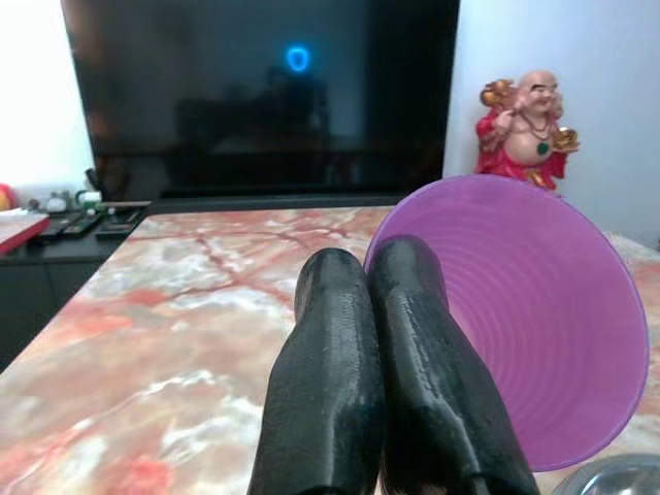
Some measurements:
Question: Between the surface at (515, 373) and the cup seen at (536, 319), how far is it in centimetres? Answer in JSON.
Answer: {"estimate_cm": 2.0}

Question: I want to know how far the surface at (236, 443) is from the surface at (91, 441). Use centimetres. Answer in JSON.
Answer: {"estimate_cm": 11.0}

Question: Judging from the image, how far is the surface at (531, 130) from the surface at (230, 226) in centimetres? Answer in JSON.
Answer: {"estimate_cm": 100.6}

Question: How far off is the cup seen at (536, 319) from whoever took this picture in centimetres? Answer in JSON.
Answer: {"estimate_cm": 13.6}

Question: In this image, which is closer: the surface at (91, 441) or the surface at (531, 130)? Answer in JSON.
Answer: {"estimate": "surface at (91, 441)"}

Question: How much distance separates the camera from the surface at (515, 373) in centimetres? Answer in JSON.
Answer: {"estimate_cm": 13.7}

Question: i need the depth for the surface at (230, 226)
Use centimetres. Answer in JSON.
Answer: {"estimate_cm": 78.6}

